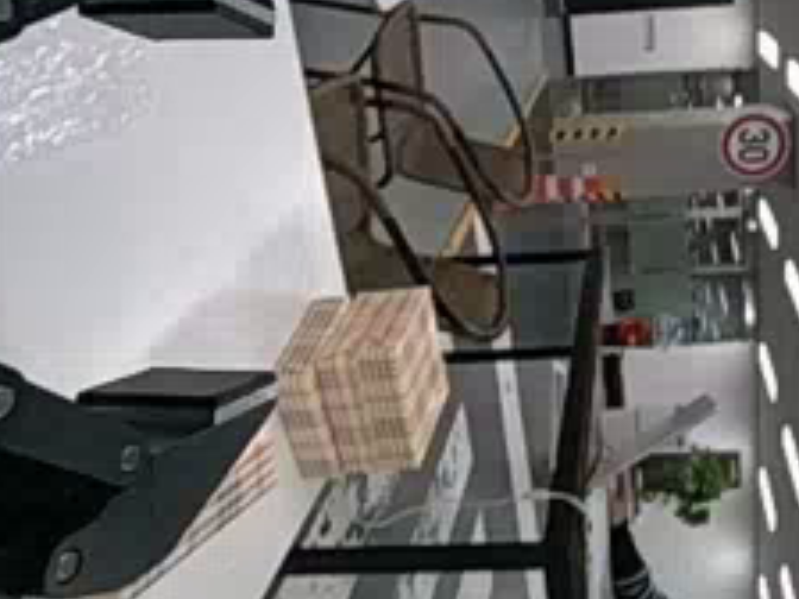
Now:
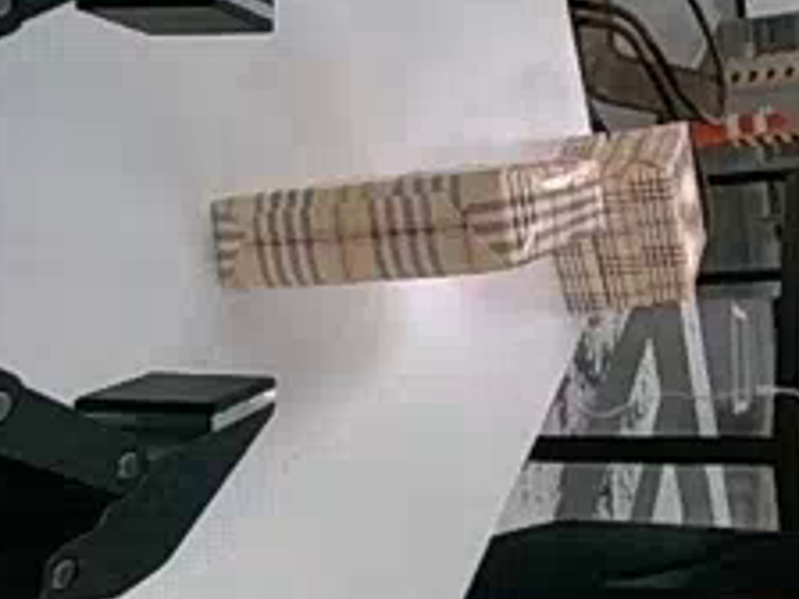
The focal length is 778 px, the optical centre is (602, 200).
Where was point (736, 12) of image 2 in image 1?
[565, 69]
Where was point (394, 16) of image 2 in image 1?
[87, 251]
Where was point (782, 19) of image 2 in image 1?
[609, 79]
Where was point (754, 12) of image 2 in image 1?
[582, 71]
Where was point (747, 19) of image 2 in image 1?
[575, 77]
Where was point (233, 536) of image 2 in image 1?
out of view
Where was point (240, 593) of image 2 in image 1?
out of view
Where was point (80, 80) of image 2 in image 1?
out of view
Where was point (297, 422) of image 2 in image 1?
out of view
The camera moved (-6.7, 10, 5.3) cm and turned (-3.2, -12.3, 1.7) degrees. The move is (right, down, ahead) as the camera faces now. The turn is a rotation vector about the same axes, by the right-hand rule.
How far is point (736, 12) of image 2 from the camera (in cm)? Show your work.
In image 1: (565, 69)
Lens distortion: small
With the camera's turn undone = (565, 69) rotated by (3.2, 12.3, -1.7) degrees = (729, 20)
Disparity in y = 20 − 12 = 8 px, too small to triangulate
Estimated depth ≈ 774.7 cm
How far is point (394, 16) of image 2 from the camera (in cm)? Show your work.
In image 1: (87, 251)
Lens distortion: small
With the camera's turn undone = (87, 251) rotated by (3.2, 12.3, -1.7) degrees = (302, 216)
Disparity in y = 216 − 16 = 200 px
Pixels from centre = 216 − 200 = 16 px
Depth = (focal length × move down − pixels from centre × move ahead) ÷ disparity = (778 × 10 − 16 × 5.3) ÷ 200 = (7780 − 84.8) ÷ 200 = 7695.2 ÷ 200 = 38.5 cm
